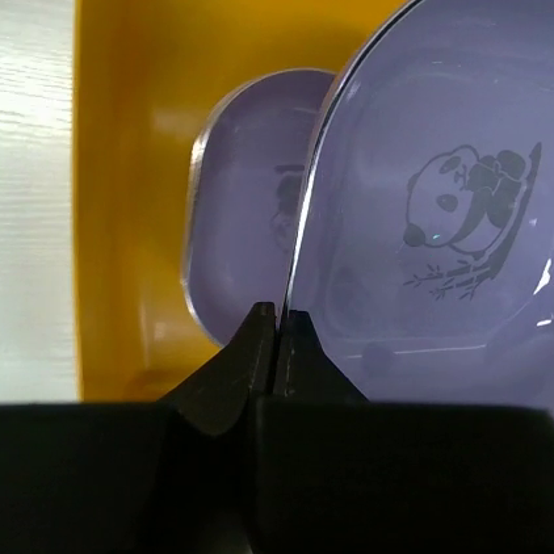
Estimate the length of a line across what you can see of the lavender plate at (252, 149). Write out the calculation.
Physical span ≈ 12.7 cm
Edge pixels: (211, 337), (271, 75)
Apparent span = √((271 - 211)² + (337 - 75)²) = 269 px
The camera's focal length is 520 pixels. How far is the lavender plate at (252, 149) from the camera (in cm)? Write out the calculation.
Distance from the camera = focal length × physical span / apparent span = 520 × 12.7 / 269 = 24.6 cm
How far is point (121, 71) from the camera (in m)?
0.25
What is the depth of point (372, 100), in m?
0.17
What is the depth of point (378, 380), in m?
0.20
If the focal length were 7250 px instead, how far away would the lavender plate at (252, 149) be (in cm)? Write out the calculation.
Distance from the camera = focal length × physical span / apparent span = 7250 × 12.7 / 269 = 342.3 cm
